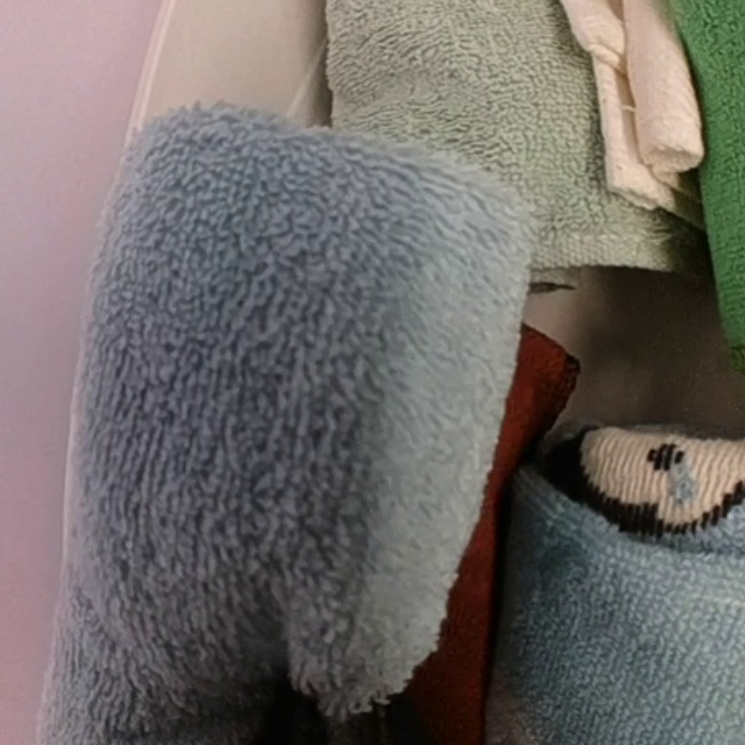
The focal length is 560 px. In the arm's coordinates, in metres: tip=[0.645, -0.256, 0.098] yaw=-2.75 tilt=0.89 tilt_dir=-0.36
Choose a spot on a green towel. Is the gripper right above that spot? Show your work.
Green towel: pixel (476, 74)
Going straight down, the gripper lands at: (342, 682)
Gap right in the image ≈ 0.026 m
Gap up in the image ≈ 0.119 m
Image right, in the arm's axes = (cos(yaw), sin(yaw)) = (cos(-2.75), sin(-2.75)) = (-0.924, -0.382)
Image up, in the arm's axes = (-sin(yaw), cos(yaw)) = (0.382, -0.924)
Move = gap right × image right + gap up × image up = 0.026 × (-0.924, -0.382) + 0.119 × (0.382, -0.924) = (0.021, -0.120) m
Target = tip + move = (0.645, -0.256) + (0.021, -0.120) = (0.666, -0.376) m
Distance to move = √(0.021² + (-0.120)²) = 0.122 m
Lined up (within 0.02 m)? 0.122 ≥ 0.02, so no
